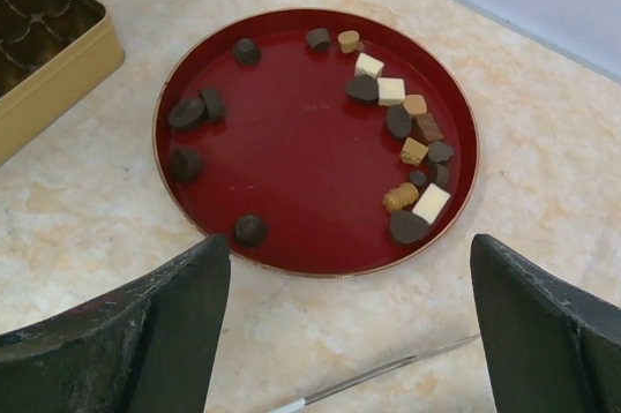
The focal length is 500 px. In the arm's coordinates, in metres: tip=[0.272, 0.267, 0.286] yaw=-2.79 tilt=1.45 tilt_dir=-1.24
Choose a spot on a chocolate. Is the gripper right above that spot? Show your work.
Chocolate: pixel (409, 227)
Going straight down, the gripper lands at: (302, 399)
Offset right in the picture ~ 0.083 m
Offset up in the picture ~ 0.136 m
Picture right, in the arm's axes = (cos(yaw), sin(yaw)) = (cos(-2.79), sin(-2.79)) = (-0.939, -0.344)
Picture up, in the arm's axes = (-sin(yaw), cos(yaw)) = (0.344, -0.939)
Move = offset right * picture right + offset up * picture up = 0.083 * (-0.939, -0.344) + 0.136 * (0.344, -0.939) = (-0.031, -0.156) m
New position = tip + move = (0.272, 0.267) + (-0.031, -0.156) = (0.241, 0.111) m
Distance to move = sqrt((-0.031)**2 + (-0.156)**2) = 0.159 m
Lined up (within 0.02 m)? 0.159 >= 0.02, so no
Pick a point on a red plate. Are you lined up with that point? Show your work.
Red plate: pixel (304, 166)
Going straight down, the gripper lands at: (302, 399)
Offset right in the picture ~ -0.011 m
Offset up in the picture ~ 0.200 m
Picture right, in the arm's axes = (cos(yaw), sin(yaw)) = (cos(-2.79), sin(-2.79)) = (-0.939, -0.344)
Picture up, in the arm's axes = (-sin(yaw), cos(yaw)) = (0.344, -0.939)
Move = offset right * picture right + offset up * picture up = -0.011 * (-0.939, -0.344) + 0.200 * (0.344, -0.939) = (0.079, -0.184) m
New position = tip + move = (0.272, 0.267) + (0.079, -0.184) = (0.351, 0.083) m
Distance to move = sqrt(0.079**2 + (-0.184)**2) = 0.200 m
Lined up (within 0.02 m)? 0.200 >= 0.02, so no
